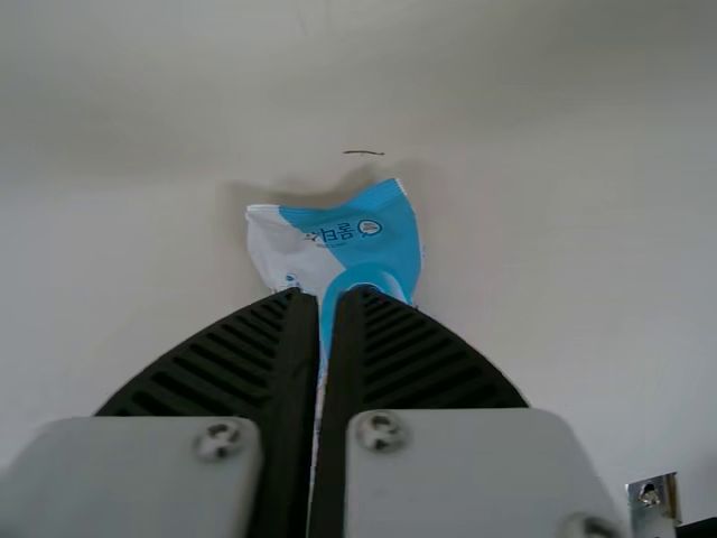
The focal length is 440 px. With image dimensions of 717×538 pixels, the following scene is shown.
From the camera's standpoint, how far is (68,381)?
0.748ft

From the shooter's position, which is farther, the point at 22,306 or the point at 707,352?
the point at 707,352

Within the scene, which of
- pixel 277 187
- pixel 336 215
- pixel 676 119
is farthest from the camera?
pixel 676 119

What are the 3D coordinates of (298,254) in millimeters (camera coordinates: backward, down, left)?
(-201, -3, 28)

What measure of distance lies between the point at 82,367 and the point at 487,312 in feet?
0.748

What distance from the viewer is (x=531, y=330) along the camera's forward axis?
269mm

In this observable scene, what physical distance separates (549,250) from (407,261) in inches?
4.40

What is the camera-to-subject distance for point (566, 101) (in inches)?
10.31

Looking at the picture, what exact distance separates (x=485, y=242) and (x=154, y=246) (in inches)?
7.35

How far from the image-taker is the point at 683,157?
27.6cm

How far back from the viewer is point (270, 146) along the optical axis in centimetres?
23.8

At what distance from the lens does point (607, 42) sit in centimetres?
26.3

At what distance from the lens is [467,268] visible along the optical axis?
0.260 m

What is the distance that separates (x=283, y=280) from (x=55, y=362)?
0.445 ft

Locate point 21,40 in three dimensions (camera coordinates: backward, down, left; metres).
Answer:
(-0.216, -0.110, 0.168)

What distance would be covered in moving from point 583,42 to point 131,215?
279 millimetres

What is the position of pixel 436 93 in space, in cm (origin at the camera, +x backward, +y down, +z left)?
(-25.0, -9.7, -4.5)

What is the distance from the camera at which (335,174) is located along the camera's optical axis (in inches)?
9.62

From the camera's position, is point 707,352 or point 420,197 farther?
point 707,352

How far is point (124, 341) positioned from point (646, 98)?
1.112ft

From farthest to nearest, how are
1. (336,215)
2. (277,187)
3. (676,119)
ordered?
(676,119), (277,187), (336,215)

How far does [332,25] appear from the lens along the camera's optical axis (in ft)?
0.784

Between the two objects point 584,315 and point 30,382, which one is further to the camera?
point 584,315
